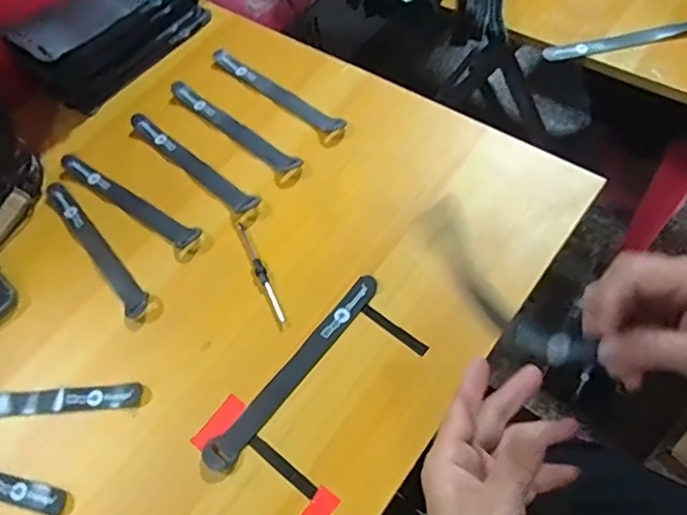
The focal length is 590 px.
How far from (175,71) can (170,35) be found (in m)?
0.055

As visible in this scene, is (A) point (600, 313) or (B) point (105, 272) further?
(B) point (105, 272)

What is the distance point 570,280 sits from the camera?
1.110 meters

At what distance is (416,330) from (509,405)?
0.119m

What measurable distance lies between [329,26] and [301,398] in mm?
961

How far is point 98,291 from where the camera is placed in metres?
0.546

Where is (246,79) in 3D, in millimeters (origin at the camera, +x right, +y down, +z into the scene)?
(-110, -201, 665)

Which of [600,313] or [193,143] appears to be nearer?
[600,313]

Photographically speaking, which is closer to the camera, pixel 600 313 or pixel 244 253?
pixel 600 313

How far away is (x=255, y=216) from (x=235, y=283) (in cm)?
7.5

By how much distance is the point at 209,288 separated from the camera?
53.0cm

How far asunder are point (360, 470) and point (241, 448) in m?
0.095

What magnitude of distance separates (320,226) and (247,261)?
7.6cm

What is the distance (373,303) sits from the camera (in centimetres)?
50.5

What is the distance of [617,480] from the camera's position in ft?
1.609

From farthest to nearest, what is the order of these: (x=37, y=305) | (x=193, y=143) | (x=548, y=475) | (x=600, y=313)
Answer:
(x=193, y=143) > (x=37, y=305) > (x=548, y=475) > (x=600, y=313)

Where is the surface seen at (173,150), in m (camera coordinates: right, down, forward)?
(-0.181, -0.114, 0.626)

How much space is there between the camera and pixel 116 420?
1.576 ft

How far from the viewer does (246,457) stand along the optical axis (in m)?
0.454

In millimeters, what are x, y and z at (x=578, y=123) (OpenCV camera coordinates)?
(513, -293, 1284)

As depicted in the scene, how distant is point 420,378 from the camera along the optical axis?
1.528 feet

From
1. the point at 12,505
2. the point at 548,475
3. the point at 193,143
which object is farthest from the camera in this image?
the point at 193,143

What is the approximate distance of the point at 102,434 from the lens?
1.565ft
